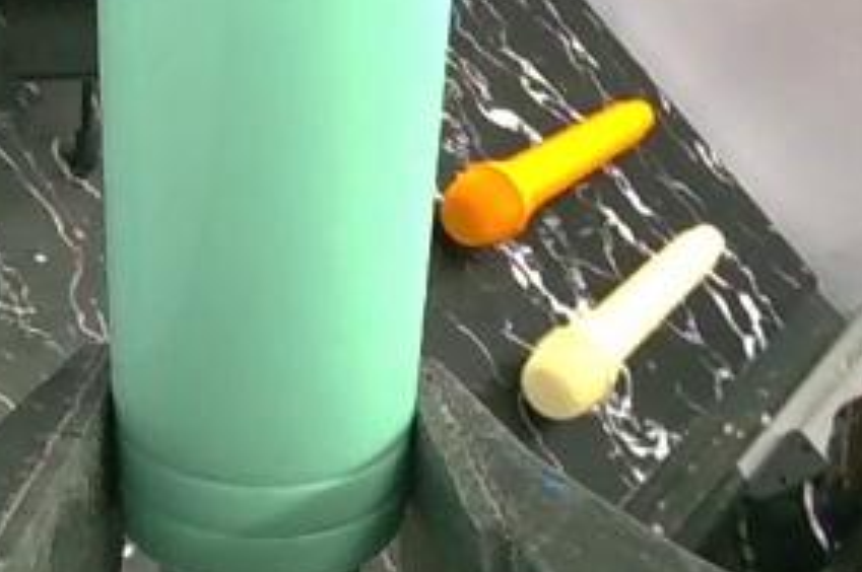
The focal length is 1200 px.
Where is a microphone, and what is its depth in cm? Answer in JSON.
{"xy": [272, 101], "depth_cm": 10.1}
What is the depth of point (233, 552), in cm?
11.8
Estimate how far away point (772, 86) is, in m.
0.895
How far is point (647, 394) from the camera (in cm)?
75.3
